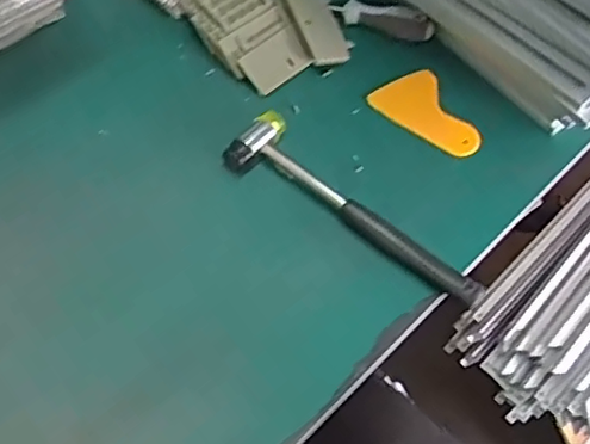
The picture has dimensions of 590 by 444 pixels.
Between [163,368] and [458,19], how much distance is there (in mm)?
418

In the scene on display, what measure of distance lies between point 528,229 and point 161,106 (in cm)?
77.4

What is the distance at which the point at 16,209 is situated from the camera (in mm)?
696

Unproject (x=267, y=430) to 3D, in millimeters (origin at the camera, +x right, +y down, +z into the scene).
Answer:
(-26, 193, 677)

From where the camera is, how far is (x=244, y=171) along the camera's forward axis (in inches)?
25.52

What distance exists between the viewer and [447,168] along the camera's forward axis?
26.90 inches

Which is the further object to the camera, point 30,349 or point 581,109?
point 30,349

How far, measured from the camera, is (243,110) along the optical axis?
68.0 centimetres

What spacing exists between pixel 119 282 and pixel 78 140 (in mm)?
139

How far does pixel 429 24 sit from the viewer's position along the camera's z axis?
70.5 cm

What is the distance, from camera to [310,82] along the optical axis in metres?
0.694

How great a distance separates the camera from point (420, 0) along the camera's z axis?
68.1cm

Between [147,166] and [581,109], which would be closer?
[581,109]

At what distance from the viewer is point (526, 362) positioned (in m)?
0.752

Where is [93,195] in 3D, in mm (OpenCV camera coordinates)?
(-191, -25, 696)

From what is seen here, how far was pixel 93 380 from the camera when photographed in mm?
704

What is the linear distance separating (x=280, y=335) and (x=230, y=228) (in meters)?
0.108

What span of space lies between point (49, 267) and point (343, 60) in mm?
343

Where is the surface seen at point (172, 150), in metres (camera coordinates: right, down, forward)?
(-0.113, -0.065, 0.677)

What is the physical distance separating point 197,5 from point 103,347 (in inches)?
13.36
